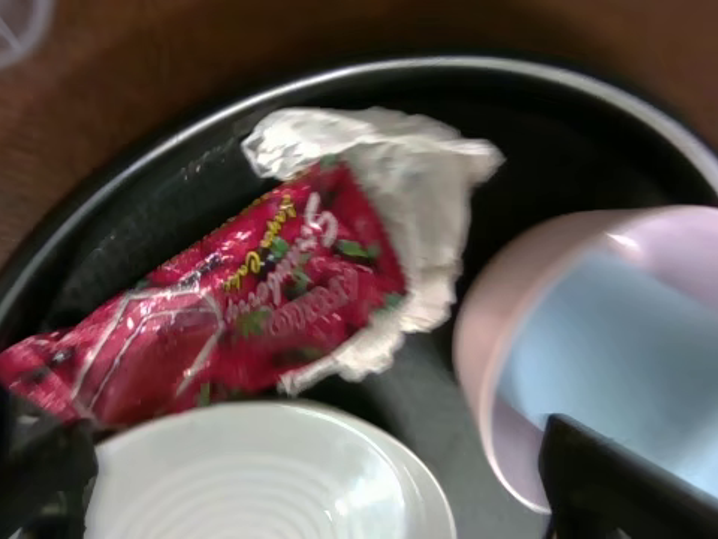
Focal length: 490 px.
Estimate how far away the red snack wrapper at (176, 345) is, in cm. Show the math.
Real size ≈ 12.7 cm
Edges: (59, 417), (380, 223)
Apparent size = √((380 − 59)² + (417 − 223)²) = 375 px
Depth = focal length × real size ÷ apparent size = 490 × 12.7 ÷ 375 = 16.6 cm
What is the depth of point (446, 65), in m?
0.15
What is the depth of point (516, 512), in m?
0.24
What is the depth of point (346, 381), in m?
0.20
